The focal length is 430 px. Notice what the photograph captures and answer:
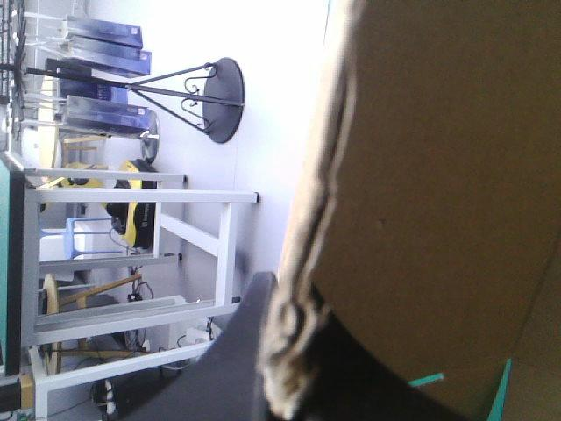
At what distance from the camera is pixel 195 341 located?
231.0 centimetres

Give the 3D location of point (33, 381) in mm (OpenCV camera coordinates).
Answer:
(-943, 746, 1696)

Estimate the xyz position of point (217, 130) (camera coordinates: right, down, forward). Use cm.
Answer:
(-32.1, -31.7, 234.0)

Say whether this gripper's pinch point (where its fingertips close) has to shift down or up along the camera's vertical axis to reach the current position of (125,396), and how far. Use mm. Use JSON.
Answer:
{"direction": "down", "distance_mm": 932}

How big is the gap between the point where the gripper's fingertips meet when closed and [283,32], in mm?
1904

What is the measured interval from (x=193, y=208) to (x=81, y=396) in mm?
1145

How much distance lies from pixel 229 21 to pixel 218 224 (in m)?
1.085

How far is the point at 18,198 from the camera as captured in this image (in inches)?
59.18

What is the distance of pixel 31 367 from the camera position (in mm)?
1740

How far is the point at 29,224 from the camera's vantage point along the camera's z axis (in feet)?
5.153

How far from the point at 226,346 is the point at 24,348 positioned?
80.59 inches

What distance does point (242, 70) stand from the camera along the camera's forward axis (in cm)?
217.2

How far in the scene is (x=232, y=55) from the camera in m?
2.257

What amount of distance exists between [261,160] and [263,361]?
1.962 m

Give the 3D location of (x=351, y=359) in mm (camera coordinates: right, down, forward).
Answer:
(13, 29, 75)

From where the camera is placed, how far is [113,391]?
6.574 feet

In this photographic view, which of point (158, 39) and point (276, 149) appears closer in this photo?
point (276, 149)

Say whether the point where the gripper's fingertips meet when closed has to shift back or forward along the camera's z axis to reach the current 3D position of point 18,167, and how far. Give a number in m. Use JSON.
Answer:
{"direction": "forward", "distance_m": 1.471}

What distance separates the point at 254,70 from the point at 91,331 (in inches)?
53.27

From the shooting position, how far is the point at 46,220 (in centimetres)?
442.8

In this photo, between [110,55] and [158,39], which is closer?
[110,55]

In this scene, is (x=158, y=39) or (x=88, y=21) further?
(x=158, y=39)

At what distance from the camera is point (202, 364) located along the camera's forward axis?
0.075m

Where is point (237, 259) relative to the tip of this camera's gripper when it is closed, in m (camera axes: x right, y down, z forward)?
(-0.202, 0.328, 2.089)

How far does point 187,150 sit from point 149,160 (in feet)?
2.247
